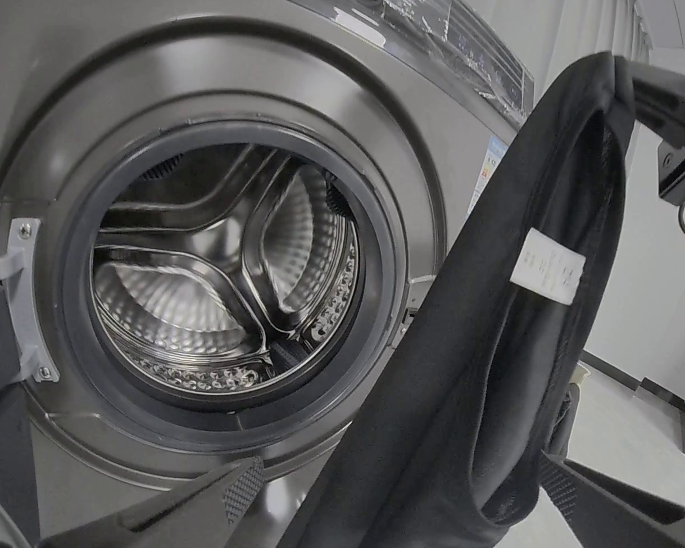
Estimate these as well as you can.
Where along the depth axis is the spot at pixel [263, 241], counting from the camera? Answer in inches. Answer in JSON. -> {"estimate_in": 21.6}
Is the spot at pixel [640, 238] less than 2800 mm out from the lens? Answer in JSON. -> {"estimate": true}
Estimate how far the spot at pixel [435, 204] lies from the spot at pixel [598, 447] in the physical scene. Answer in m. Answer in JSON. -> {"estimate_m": 1.303}
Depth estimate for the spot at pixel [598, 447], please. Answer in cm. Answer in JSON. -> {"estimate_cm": 77.1}
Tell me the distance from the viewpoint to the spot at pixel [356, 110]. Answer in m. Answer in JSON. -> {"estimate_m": 0.246}
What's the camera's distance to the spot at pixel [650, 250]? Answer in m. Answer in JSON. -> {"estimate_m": 1.414}
